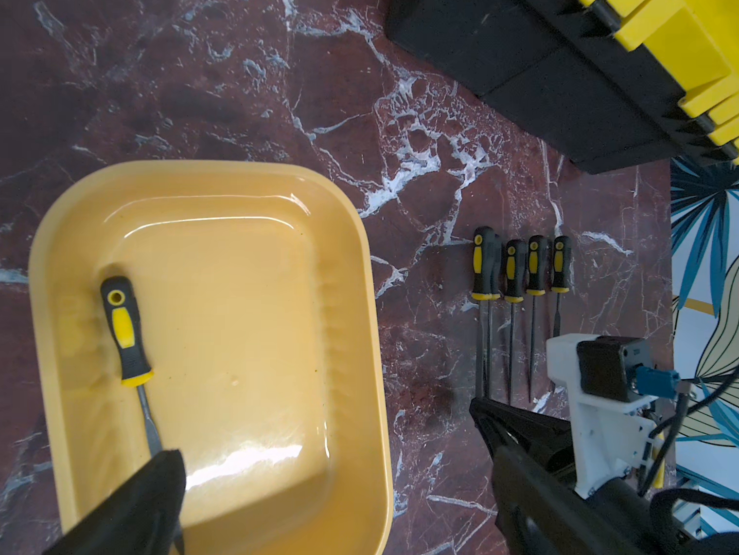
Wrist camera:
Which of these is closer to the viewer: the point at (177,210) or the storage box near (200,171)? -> the storage box near (200,171)
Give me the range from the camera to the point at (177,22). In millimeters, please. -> roughly 206 millimeters
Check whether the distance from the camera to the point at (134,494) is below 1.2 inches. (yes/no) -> no
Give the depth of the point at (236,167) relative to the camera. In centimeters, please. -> roughly 16.3 centimeters
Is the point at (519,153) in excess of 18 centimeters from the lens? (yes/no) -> yes
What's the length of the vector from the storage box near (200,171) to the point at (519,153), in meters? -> roughly 0.352 meters
